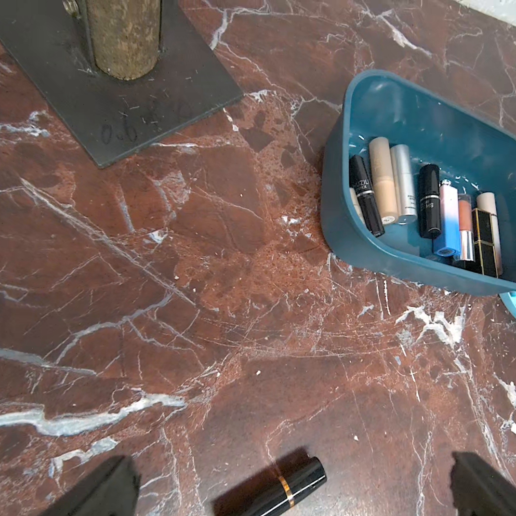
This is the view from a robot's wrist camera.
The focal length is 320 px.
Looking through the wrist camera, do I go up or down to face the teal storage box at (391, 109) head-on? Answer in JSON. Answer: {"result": "up"}
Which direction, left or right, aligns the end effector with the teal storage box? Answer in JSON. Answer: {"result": "right"}
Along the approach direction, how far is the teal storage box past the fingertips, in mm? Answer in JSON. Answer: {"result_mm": 293}
